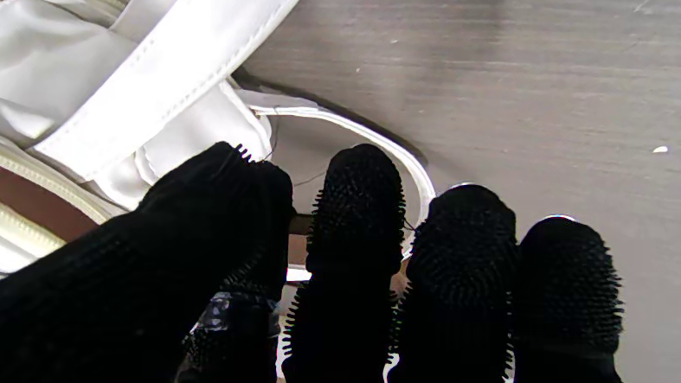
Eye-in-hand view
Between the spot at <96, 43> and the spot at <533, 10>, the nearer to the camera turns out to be the spot at <533, 10>.
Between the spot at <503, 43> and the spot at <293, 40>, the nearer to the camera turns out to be the spot at <503, 43>.
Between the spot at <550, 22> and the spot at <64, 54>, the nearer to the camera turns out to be the spot at <550, 22>.
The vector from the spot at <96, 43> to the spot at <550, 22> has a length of one hundred fifty-five millimetres.
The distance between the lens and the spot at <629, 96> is one hundred sixty-two millimetres.
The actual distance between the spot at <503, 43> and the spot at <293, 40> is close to seventy-six millimetres.
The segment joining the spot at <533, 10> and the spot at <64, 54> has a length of one hundred sixty-one millimetres.
